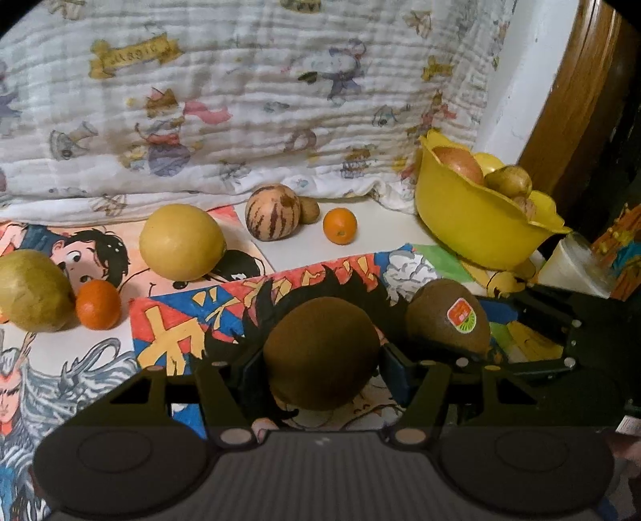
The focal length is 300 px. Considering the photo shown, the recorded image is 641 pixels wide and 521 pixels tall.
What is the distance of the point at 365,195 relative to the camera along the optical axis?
0.368 metres

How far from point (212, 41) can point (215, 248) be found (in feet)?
0.531

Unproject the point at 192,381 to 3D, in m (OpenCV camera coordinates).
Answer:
(-0.046, 0.036, 0.091)

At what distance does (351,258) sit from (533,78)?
44.0 centimetres

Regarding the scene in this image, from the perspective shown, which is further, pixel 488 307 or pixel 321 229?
pixel 321 229

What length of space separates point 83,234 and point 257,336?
181 mm

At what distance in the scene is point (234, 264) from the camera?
23.3cm

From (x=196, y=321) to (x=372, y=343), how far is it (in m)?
0.119

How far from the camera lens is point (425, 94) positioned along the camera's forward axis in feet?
0.933

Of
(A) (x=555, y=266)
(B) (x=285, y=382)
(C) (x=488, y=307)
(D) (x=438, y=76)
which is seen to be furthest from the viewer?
(D) (x=438, y=76)

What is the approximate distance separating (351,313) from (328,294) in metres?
0.093

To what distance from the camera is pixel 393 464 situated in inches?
1.92

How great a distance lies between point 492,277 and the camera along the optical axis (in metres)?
0.323

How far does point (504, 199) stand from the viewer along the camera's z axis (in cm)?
22.1

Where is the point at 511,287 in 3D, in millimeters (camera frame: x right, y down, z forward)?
(235, 11, 320)

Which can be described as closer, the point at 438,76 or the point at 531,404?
the point at 531,404

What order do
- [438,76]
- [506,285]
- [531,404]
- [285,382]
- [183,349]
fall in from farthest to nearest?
[506,285]
[438,76]
[183,349]
[285,382]
[531,404]

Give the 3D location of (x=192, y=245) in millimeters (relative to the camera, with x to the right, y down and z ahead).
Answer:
(-87, -22, 183)

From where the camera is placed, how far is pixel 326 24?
18.4cm

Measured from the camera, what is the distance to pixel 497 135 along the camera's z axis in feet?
1.319

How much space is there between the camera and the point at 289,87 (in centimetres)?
22.0

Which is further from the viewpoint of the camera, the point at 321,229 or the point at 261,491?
the point at 321,229

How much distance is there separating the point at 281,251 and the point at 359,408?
0.482 feet
